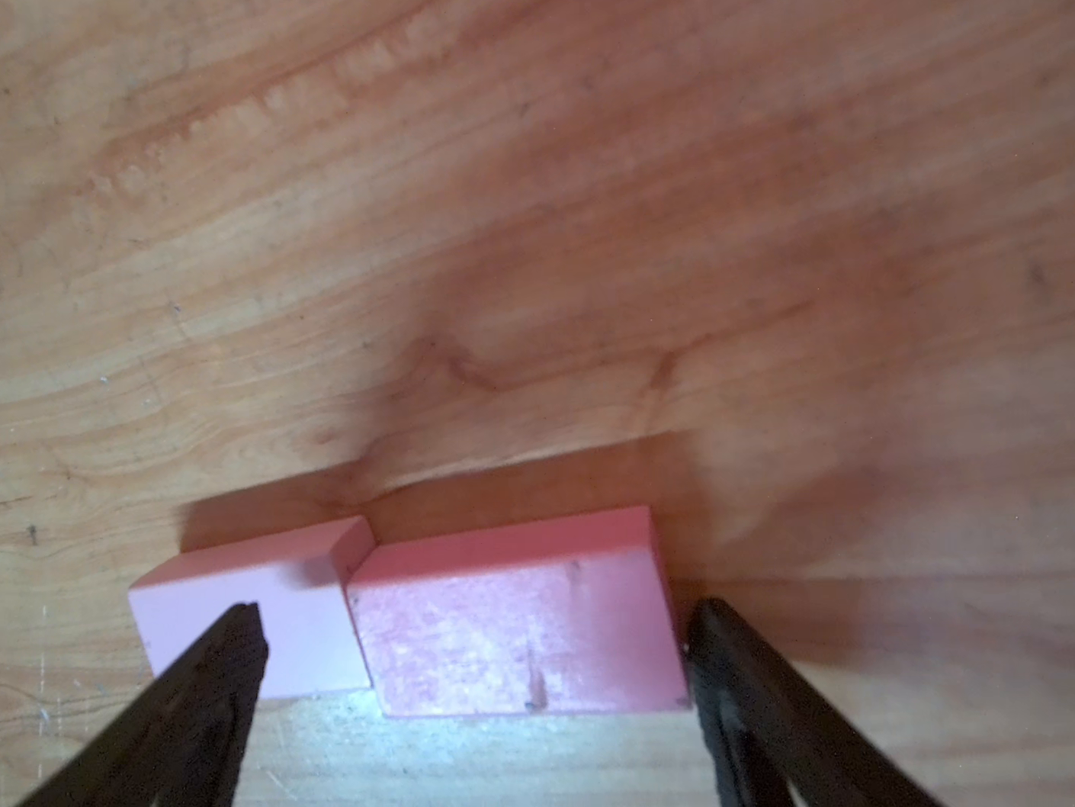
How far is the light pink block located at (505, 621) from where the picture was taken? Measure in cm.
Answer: Approximately 9.3 centimetres.
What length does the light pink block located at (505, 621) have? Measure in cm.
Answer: Approximately 5.9 centimetres.
